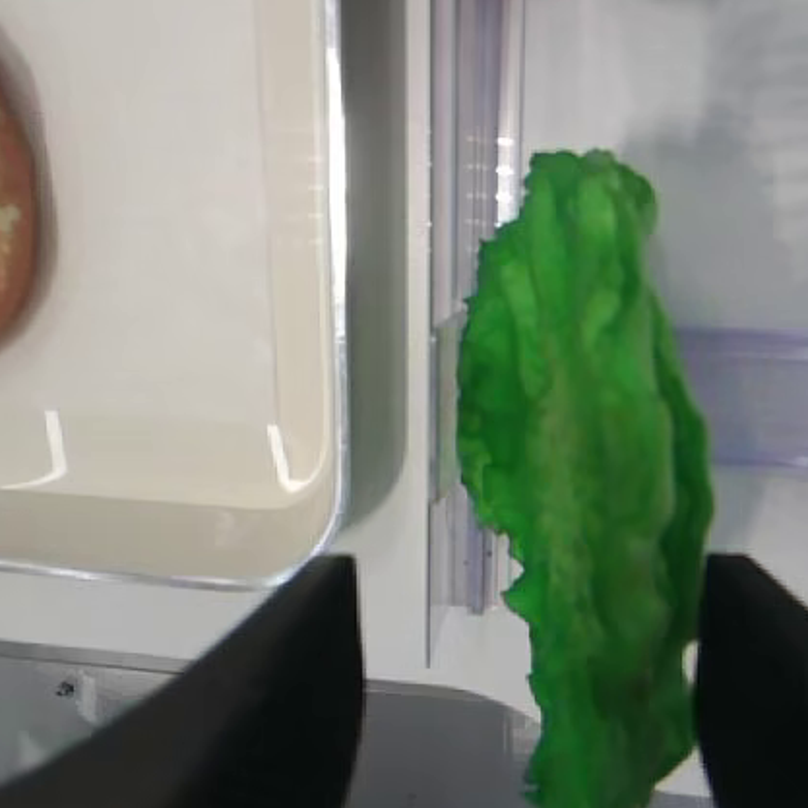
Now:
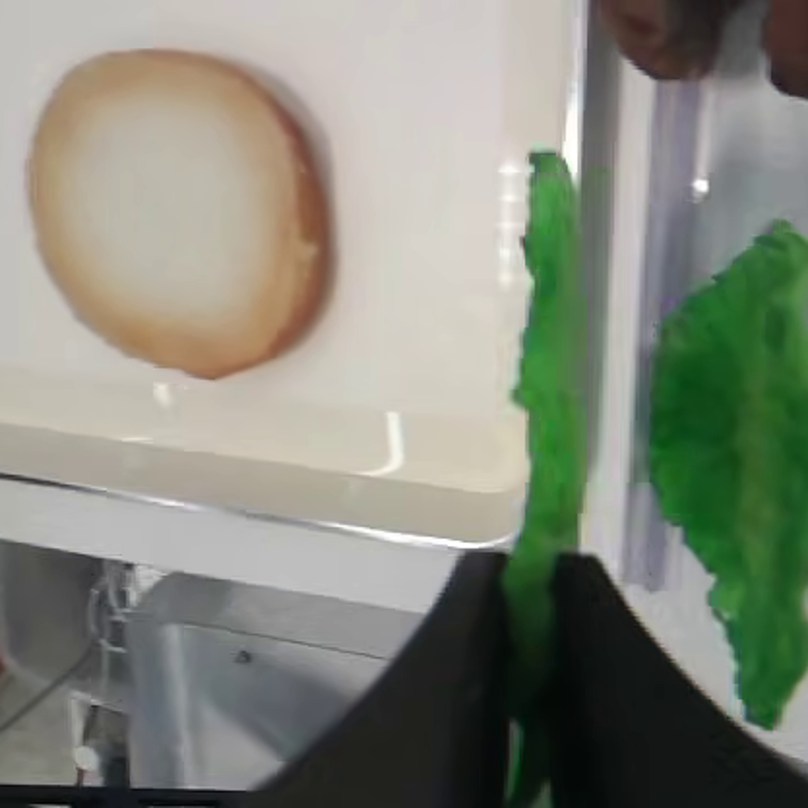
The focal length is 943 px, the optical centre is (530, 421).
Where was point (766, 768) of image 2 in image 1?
on the gripper
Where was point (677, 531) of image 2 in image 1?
[502, 541]
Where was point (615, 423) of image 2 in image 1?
[423, 414]
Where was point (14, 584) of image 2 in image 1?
out of view
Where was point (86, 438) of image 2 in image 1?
out of view
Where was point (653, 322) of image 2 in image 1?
[460, 287]
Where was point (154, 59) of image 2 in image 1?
out of view
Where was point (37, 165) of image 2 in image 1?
out of view
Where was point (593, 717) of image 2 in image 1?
on the gripper
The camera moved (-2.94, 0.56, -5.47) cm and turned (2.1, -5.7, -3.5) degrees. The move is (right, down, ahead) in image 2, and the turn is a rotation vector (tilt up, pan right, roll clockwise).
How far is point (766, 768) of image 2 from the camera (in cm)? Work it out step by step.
Same point in image 1: it moves with the camera, so can't triangulate
Depth: about 7.2 cm
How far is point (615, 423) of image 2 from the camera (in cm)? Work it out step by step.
Same point in image 1: (423, 414)
Lens distortion: small
Corrected for the turn = (423, 414) rotated by (-2.1, 5.7, 3.5) degrees = (517, 445)
Disparity in x = 517 - 615 = -98 px
Pixels from centre = 517 - 530 = -13 px
Depth = (focal length * move right - pixels from centre * move ahead) / disparity = (943 * (-2.94) - (-13) * (-5.47)) / (-98) = (-2772.42 - 71.11) / (-98) = -2843.53 / (-98) = 29.0 cm
